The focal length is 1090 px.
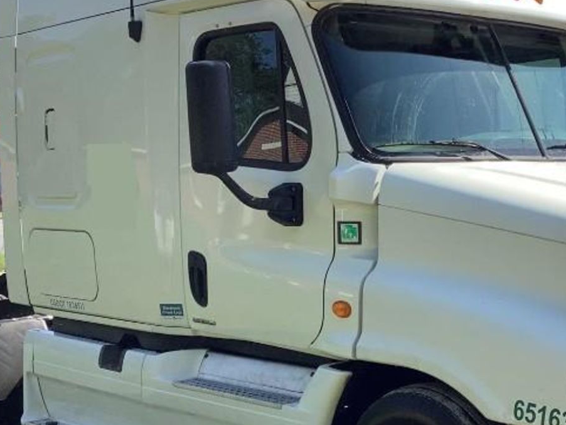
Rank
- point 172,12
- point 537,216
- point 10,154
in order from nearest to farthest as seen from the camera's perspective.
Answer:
point 537,216 → point 172,12 → point 10,154

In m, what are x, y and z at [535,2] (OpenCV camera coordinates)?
(1.21, -1.01, 5.18)

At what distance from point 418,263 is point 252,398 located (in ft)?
3.72

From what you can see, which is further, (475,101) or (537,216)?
(475,101)

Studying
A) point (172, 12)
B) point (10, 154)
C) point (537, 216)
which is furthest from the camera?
point (10, 154)

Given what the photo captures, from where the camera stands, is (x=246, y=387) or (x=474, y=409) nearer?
(x=474, y=409)

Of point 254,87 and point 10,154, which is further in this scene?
point 10,154

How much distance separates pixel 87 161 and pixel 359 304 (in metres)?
2.38

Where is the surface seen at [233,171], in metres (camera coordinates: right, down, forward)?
(-0.22, -0.18, 4.93)

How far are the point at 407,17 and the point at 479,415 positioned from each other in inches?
73.1

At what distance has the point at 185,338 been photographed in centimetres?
569

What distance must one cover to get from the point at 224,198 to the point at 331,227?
75 cm

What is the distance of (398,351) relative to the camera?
4234 mm

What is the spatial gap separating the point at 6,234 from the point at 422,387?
380 centimetres

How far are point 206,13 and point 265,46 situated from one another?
0.49 metres

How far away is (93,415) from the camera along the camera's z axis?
623 cm

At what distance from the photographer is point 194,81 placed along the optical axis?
4536 millimetres

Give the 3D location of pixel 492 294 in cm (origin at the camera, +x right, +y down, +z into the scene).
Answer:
(78, 30, 399)

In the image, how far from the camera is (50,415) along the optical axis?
21.7 feet

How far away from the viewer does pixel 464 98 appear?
4828 mm

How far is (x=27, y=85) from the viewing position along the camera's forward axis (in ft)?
22.5

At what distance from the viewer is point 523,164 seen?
4556mm

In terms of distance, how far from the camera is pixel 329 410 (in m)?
4.54
